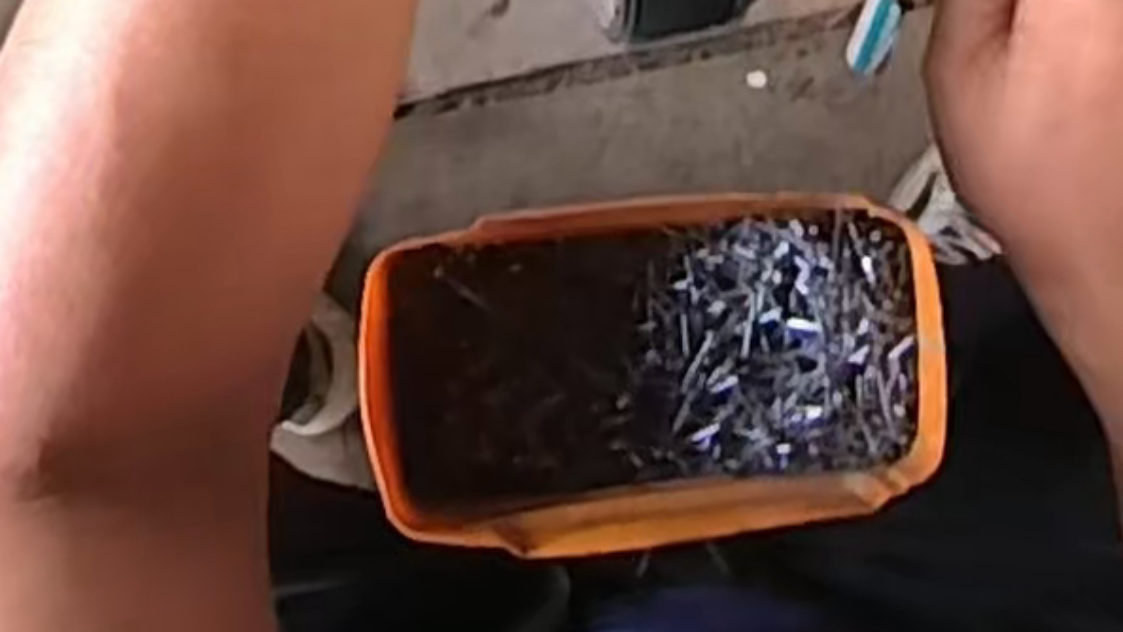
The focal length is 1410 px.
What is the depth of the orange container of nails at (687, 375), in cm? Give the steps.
Edge pixels: (359, 408), (945, 341)
Physical size: about 22.5 cm
Size in pixels = sqrt((945 - 359)^2 + (408 - 341)^2) = 590 px
Depth = focal length * physical size / size in pixels = 1410 * 22.5 / 590 = 53.8 cm
